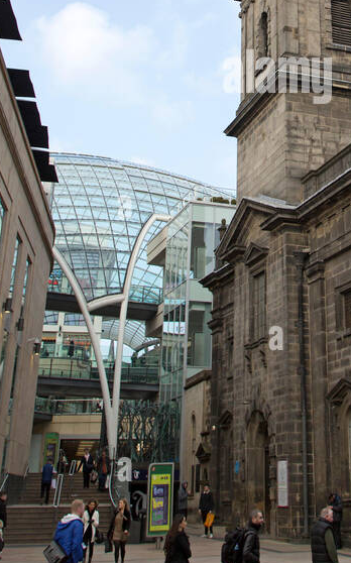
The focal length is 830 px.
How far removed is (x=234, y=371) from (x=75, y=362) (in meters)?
38.3

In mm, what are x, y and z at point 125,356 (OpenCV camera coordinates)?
(-4274, 6414, 77681)

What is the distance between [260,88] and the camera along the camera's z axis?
124 feet

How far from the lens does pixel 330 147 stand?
35.1 metres

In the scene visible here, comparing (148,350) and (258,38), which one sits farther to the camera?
(148,350)

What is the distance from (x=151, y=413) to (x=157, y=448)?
11.1 metres

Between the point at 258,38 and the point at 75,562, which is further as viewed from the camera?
the point at 258,38

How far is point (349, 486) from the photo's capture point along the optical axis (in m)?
28.0

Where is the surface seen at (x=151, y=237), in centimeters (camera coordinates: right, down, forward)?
(-210, -409, 7674)

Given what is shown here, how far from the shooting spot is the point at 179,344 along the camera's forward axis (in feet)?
185

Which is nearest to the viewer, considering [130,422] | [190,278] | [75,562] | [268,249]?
[75,562]

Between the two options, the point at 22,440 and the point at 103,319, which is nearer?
the point at 22,440

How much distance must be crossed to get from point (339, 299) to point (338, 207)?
3.24 m

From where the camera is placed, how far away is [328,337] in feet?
98.1

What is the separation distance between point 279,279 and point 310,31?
12.1 m

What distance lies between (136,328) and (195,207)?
2559 cm

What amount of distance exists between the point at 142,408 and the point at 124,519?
4823cm

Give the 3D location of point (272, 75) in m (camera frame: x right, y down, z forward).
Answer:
(4.35, -9.28, 36.43)

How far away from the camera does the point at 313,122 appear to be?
35253 millimetres

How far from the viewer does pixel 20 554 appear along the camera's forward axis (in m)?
30.0

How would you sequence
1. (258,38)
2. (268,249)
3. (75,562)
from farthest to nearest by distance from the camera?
1. (258,38)
2. (268,249)
3. (75,562)

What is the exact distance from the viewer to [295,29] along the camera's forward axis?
119 feet

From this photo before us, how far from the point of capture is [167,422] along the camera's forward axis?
2277 inches
